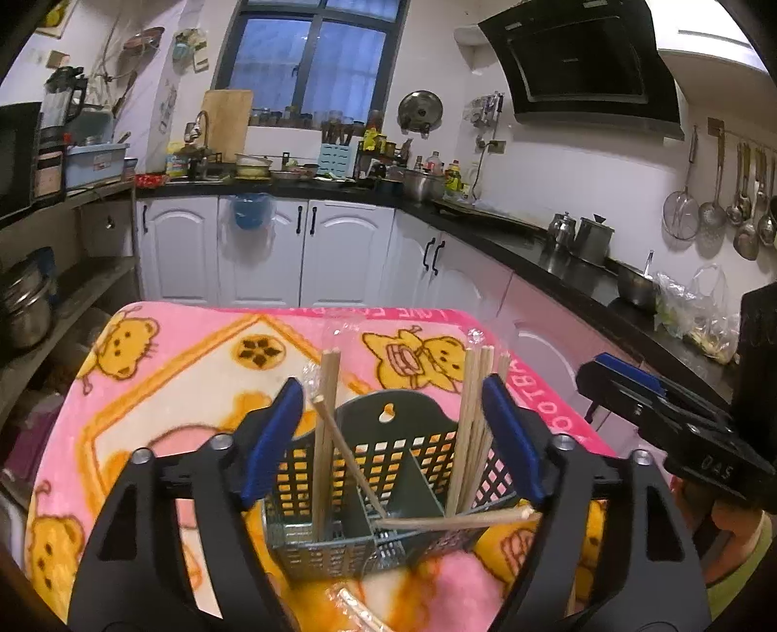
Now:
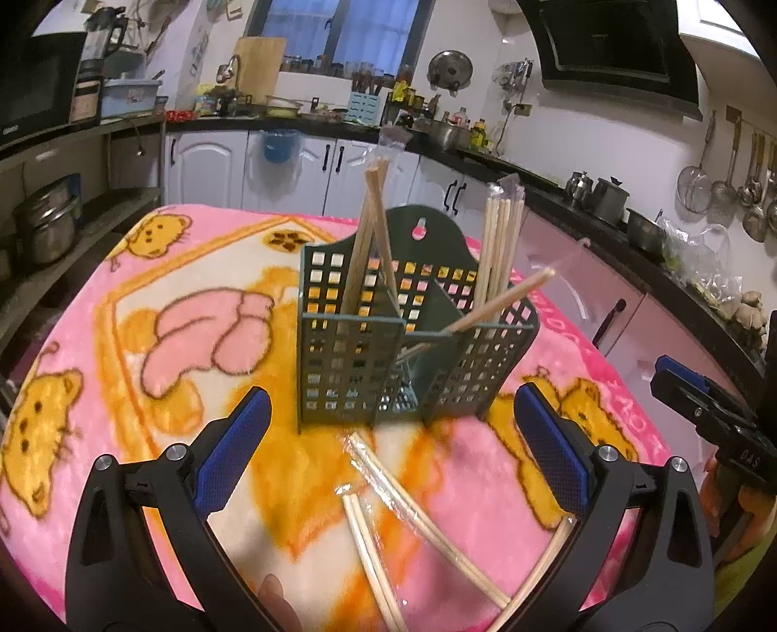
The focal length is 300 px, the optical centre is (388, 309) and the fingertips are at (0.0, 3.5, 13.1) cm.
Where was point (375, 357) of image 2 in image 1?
[351, 554]
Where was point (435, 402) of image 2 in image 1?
[418, 557]
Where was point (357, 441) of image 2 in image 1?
[346, 595]
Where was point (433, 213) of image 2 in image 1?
[402, 394]
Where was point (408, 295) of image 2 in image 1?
[381, 468]
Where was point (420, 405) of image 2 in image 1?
[406, 558]
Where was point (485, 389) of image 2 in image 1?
[469, 533]
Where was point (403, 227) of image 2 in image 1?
[369, 416]
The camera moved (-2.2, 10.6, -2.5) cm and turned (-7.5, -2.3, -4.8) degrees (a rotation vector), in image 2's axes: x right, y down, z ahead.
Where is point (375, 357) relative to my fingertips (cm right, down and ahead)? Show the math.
Same point in image 1: (351, 554)
Lens distortion: too large to triangulate
Depth ≈ 18.9 cm
Right of the camera = (x - centre x) × depth / focal length = (375 - 388) × 18.9 / 300 = -0.8 cm
Down from the camera = (y - centre y) × depth / focal length = (357 - 309) × 18.9 / 300 = 3.0 cm
Offset = (right, down, depth) - fingertips = (-0.8, 3.0, 18.9) - (0.0, 3.5, 13.1) = (-0.8, -0.5, 5.8) cm
Between the fingers? no
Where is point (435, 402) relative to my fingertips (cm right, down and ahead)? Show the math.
Same point in image 1: (418, 557)
Lens distortion: too large to triangulate
Depth ≈ 23.2 cm
Right of the camera ≈ 3.9 cm
Down from the camera ≈ 7.6 cm
Offset = (right, down, depth) - fingertips = (3.9, 7.6, 23.2) - (0.0, 3.5, 13.1) = (3.9, 4.1, 10.1) cm
Between the fingers? no
